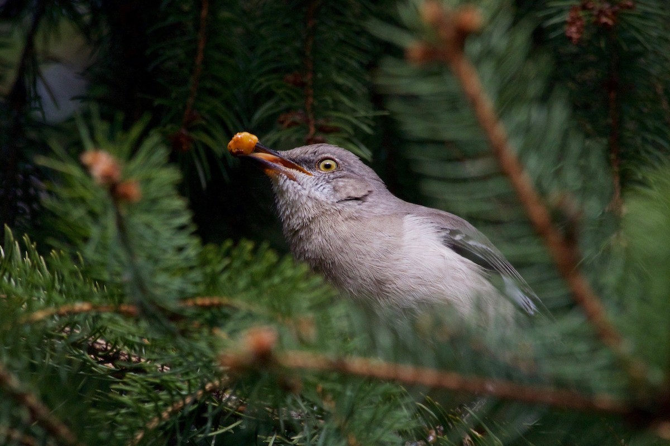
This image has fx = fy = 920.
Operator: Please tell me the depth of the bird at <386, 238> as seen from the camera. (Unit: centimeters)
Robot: 33.9
